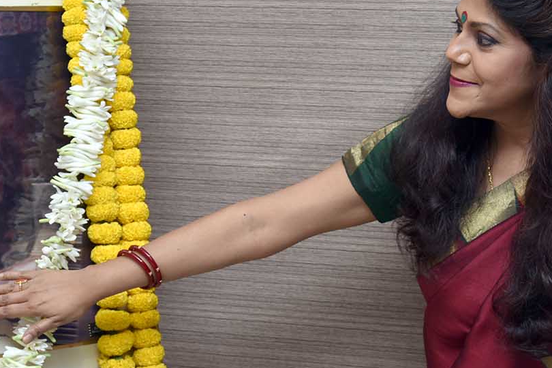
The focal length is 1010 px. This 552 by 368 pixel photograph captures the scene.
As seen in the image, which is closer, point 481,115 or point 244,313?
point 481,115

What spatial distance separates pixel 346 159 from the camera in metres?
1.55

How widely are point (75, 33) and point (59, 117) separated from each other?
128 millimetres

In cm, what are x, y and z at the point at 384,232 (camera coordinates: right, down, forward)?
(19, 9, 180)

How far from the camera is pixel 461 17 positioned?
1369 mm

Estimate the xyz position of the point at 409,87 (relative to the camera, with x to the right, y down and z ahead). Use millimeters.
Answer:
(224, -163, 1746)

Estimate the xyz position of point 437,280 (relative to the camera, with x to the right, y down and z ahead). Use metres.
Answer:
(0.23, 0.14, 1.46)

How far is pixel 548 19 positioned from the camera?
132 cm

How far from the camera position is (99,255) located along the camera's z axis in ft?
4.88

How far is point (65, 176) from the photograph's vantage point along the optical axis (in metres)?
1.45

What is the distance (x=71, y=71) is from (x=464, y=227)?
609mm

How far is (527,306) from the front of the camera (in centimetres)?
133

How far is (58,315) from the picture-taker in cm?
141

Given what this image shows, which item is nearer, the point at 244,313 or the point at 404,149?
the point at 404,149

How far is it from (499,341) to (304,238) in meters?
0.33

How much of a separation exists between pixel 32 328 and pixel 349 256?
63 centimetres

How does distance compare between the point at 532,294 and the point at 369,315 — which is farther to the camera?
the point at 369,315

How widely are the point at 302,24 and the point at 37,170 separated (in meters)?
0.55

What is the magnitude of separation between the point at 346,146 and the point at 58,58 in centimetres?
55

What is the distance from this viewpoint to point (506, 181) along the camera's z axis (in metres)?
1.43

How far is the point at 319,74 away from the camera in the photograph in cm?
176
